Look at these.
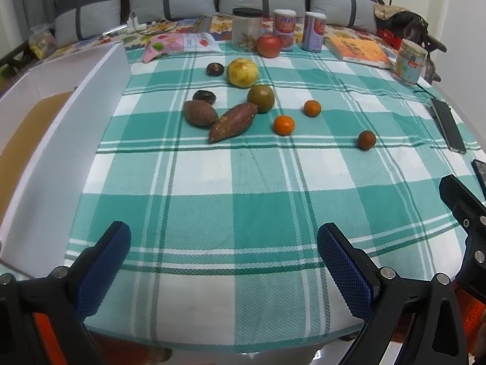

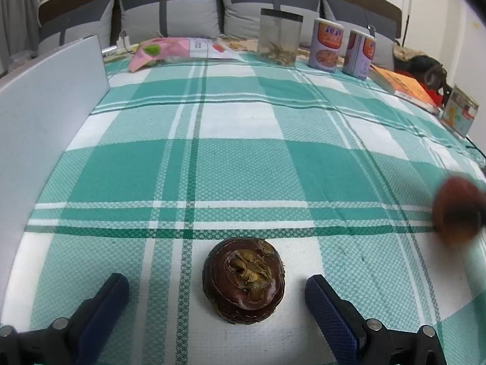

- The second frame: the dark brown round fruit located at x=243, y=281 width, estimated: 0.038 m.
